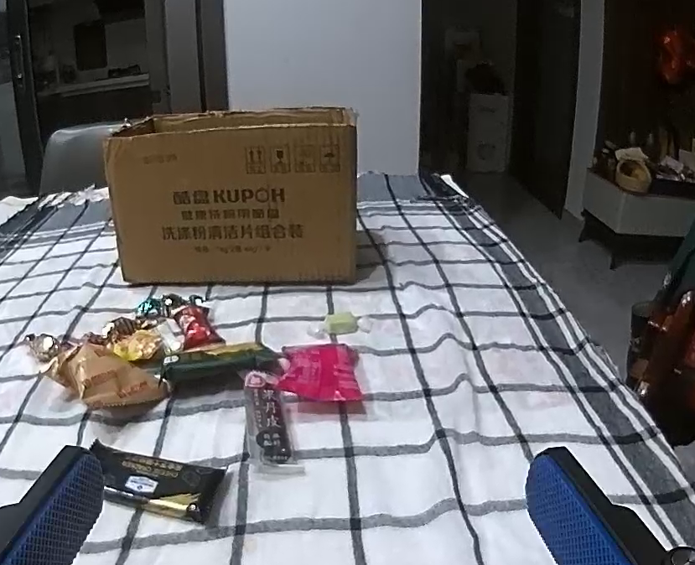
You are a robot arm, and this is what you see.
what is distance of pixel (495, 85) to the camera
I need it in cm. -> The distance from the camera to pixel (495, 85) is 342.9 centimetres.
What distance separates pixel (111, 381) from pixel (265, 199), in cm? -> The Euclidean distance from pixel (111, 381) to pixel (265, 199) measures 21.3 centimetres.
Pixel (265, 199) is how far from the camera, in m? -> Relative to the camera, pixel (265, 199) sits at a depth of 0.450 metres.
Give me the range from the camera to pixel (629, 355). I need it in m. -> Pixel (629, 355) is at a depth of 0.601 metres.
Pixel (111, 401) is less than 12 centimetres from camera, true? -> no
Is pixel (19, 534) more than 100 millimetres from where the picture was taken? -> no
